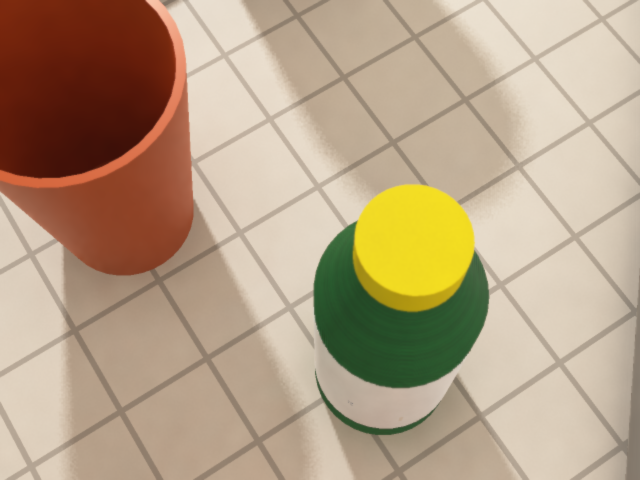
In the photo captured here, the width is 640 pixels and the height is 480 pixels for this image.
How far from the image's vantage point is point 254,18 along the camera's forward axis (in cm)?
42.1

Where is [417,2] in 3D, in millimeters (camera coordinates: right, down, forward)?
(44, -107, 424)

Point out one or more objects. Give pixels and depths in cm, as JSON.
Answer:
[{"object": "cup", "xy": [91, 116], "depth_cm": 36.3}]

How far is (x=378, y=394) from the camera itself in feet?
0.945

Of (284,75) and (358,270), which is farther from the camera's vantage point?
(284,75)

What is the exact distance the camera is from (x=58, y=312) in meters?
0.371

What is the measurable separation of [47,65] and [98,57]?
18 millimetres

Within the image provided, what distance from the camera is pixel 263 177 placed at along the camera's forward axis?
392mm

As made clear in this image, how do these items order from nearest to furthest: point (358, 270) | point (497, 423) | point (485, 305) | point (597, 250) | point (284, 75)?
1. point (358, 270)
2. point (485, 305)
3. point (497, 423)
4. point (597, 250)
5. point (284, 75)

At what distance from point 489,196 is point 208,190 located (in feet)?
0.383

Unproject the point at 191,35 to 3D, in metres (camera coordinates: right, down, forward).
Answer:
(-0.057, -0.091, 0.418)

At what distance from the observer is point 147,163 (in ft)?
0.929

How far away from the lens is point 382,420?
1.066 feet

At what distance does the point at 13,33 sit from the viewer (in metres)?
0.309

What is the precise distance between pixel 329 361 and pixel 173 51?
0.353ft

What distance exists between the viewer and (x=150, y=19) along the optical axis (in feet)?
0.984

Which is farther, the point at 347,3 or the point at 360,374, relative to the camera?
the point at 347,3

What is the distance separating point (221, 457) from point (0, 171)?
0.140m
